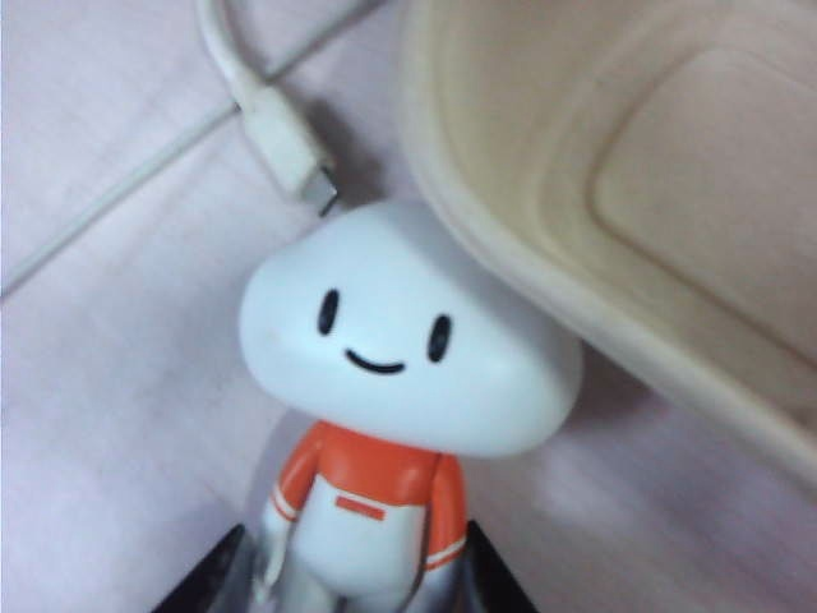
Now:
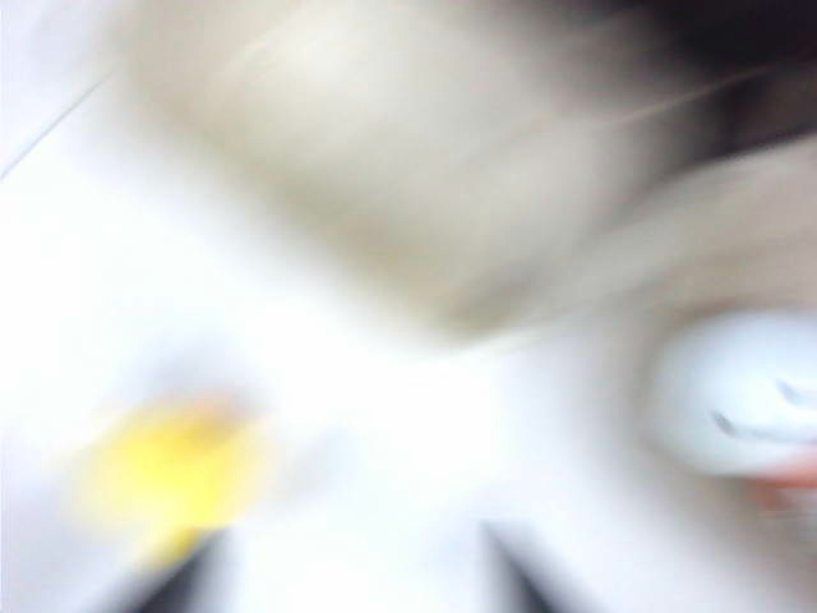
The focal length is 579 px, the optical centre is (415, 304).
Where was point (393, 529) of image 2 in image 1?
out of view
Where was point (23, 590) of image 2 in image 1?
out of view
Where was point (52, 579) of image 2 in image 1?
out of view
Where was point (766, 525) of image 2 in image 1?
out of view
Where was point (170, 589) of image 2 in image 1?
on the gripper
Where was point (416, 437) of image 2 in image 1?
out of view
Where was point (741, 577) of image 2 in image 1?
out of view
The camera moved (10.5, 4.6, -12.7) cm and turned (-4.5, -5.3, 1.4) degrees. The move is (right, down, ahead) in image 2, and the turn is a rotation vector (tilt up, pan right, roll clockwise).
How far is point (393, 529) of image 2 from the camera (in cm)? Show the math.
Match in image 1: out of view, so can't triangulate
Depth ≈ 20.3 cm
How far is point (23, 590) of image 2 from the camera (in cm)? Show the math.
Match in image 1: out of view, so can't triangulate
Depth ≈ 23.3 cm
